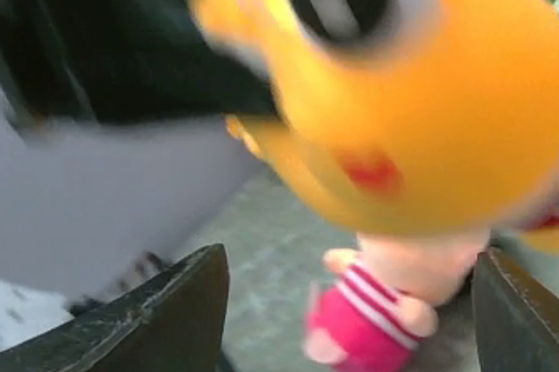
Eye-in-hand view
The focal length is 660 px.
### Tell me the sideways distance I'd have to cover to line up with the blurred bear at 439,102.
(A) 2.3 centimetres to the left (B) 2.3 centimetres to the right
B

### Tell me the along-axis distance from the gripper's tips to the blurred bear at 439,102.
(A) 2.8 centimetres (B) 4.3 centimetres
B

